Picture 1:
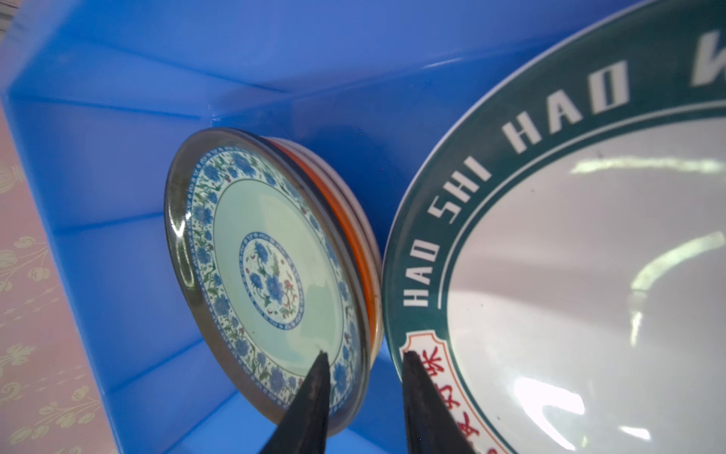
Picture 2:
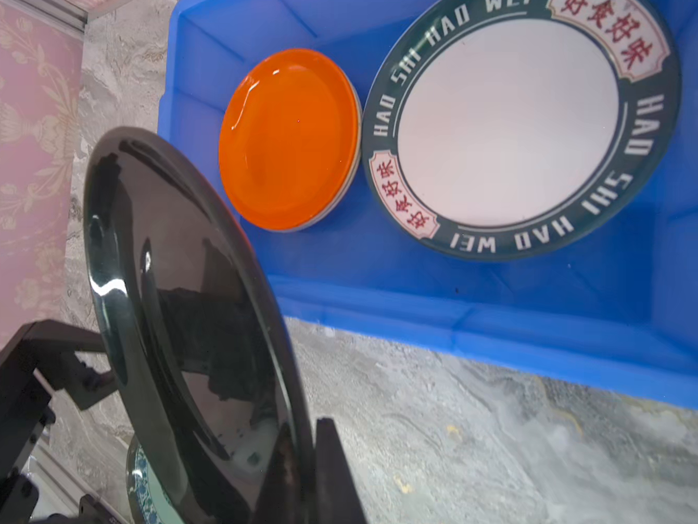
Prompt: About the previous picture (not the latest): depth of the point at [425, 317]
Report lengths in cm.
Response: 11.5 centimeters

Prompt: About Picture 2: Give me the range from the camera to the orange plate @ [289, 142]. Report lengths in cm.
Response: 30.9 centimeters

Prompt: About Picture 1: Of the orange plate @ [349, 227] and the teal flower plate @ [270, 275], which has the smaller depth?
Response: The orange plate

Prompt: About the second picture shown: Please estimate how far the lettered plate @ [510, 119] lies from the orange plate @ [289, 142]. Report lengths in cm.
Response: 17.4 centimeters

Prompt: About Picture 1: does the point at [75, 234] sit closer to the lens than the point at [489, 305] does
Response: No

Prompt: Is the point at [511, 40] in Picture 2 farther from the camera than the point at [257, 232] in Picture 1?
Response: Yes

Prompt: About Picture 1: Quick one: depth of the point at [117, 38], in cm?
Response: 7.4 centimeters

